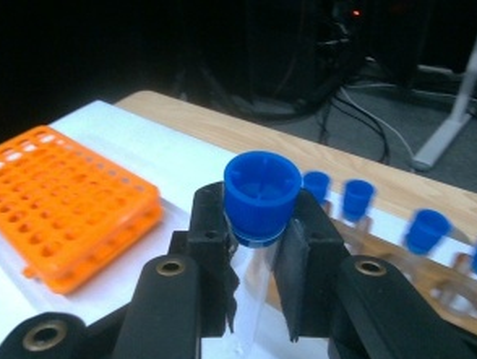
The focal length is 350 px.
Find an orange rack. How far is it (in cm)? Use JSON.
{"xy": [70, 207], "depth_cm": 32.8}
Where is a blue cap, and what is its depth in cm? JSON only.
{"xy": [262, 174], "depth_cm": 8.2}
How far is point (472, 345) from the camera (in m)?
0.058
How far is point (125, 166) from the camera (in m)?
0.455
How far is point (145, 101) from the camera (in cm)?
64.1
